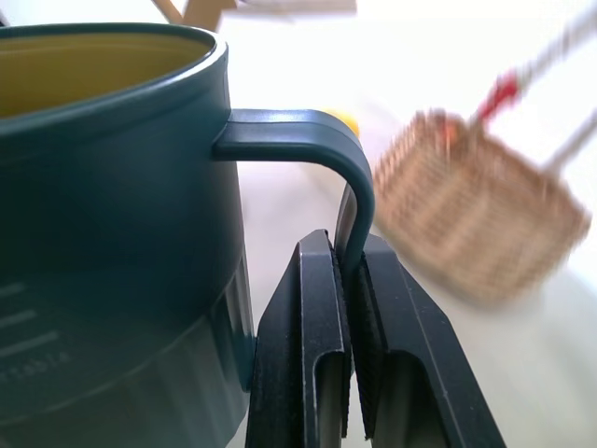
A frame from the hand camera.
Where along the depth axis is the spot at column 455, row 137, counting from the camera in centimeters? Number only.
30.1

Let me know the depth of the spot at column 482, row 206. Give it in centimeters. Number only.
28.8

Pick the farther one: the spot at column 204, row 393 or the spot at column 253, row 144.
spot at column 204, row 393

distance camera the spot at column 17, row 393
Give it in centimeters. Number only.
6.6

